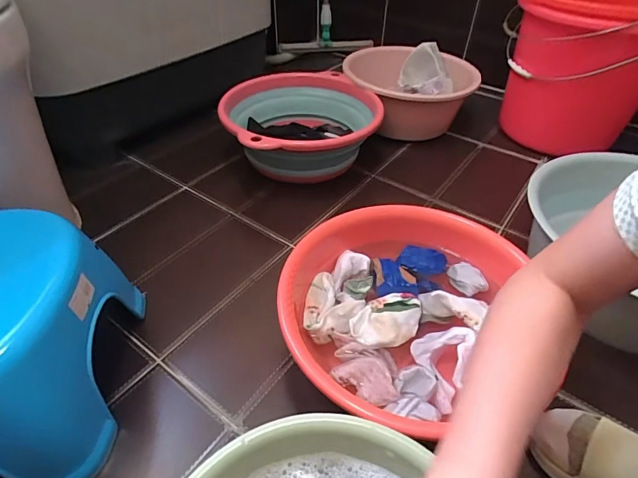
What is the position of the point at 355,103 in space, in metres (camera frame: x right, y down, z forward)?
(0.090, -0.338, 1.003)

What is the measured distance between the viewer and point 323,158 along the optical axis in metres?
0.804

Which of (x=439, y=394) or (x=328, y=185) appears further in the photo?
(x=328, y=185)

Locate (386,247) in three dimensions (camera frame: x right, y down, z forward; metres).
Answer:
(0.115, 0.014, 0.679)

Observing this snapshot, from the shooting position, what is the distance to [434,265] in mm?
625

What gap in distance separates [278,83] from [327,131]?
16.5cm

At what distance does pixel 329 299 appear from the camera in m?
0.581

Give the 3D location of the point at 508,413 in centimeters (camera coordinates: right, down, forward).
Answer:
(13.1, 12.1, 27.8)

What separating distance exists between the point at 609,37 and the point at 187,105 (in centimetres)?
93.6

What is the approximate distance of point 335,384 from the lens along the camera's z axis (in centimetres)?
43.3

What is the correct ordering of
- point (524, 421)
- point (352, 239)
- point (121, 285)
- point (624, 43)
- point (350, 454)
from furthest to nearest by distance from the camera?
1. point (624, 43)
2. point (352, 239)
3. point (121, 285)
4. point (350, 454)
5. point (524, 421)

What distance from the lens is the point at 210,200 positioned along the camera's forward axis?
86.0 cm

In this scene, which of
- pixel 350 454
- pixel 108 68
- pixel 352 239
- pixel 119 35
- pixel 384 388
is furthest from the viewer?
pixel 108 68

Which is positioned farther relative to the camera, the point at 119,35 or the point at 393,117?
the point at 119,35

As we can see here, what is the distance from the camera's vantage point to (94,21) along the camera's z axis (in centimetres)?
112.4

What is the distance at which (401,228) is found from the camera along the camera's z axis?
65.4 cm

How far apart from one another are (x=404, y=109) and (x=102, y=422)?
82.3 cm

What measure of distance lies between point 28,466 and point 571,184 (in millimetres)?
891

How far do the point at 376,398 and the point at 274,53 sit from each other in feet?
3.984

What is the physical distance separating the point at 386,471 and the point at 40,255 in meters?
0.469

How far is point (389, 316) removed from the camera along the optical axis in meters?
0.556

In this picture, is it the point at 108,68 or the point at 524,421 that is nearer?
the point at 524,421

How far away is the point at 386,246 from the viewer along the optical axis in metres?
0.676
